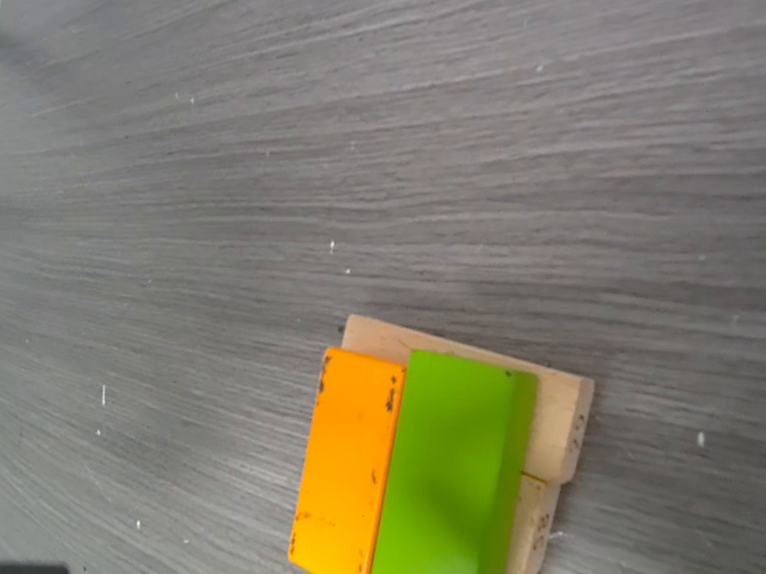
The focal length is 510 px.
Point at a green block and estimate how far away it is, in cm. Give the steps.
Pixel: (441, 552)
Opposite edges: (386, 489), (513, 512)
Size in the image = √((513 - 386)² + (512 - 489)²) = 129 px
Physical size ≈ 3.1 cm
Distance = focal length × physical size / size in the image = 510 × 3.1 / 129 = 12.3 cm
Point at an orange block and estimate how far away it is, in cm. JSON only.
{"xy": [360, 390], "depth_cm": 13.6}
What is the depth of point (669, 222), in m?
0.12
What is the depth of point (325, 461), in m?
0.14
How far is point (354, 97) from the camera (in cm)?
18.4
